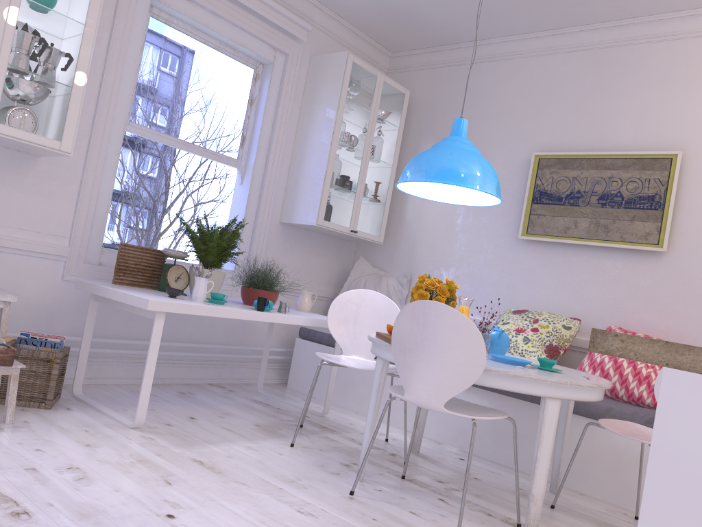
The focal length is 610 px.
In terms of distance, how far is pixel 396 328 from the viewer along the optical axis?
250cm

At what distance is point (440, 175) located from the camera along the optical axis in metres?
2.96

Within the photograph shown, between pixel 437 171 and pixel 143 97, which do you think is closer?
pixel 437 171

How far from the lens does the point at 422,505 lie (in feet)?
8.30

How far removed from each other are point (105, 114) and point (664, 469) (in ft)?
11.2

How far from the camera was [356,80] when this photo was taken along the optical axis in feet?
15.0

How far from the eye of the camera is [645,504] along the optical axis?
105cm

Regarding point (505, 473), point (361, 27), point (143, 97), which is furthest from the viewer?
point (361, 27)

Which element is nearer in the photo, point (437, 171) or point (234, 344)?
point (437, 171)

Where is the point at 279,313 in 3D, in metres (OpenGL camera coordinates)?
(-0.40, -0.28, -3.43)

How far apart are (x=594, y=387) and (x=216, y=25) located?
10.7 feet

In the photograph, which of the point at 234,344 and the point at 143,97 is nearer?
the point at 143,97

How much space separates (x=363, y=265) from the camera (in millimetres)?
5140

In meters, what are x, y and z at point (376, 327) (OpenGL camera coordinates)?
(0.15, -0.37, -3.54)

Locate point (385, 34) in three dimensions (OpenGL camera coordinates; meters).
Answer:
(0.28, 1.88, -4.99)

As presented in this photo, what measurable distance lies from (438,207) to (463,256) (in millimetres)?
483

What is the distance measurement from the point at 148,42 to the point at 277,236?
1615 millimetres

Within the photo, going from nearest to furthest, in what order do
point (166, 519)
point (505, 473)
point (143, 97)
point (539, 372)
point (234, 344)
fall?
point (166, 519), point (539, 372), point (505, 473), point (143, 97), point (234, 344)

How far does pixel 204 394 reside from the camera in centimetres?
389

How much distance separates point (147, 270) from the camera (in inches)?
139

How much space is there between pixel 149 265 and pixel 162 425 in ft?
3.21

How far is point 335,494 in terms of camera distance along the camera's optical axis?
247cm

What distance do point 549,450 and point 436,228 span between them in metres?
2.68
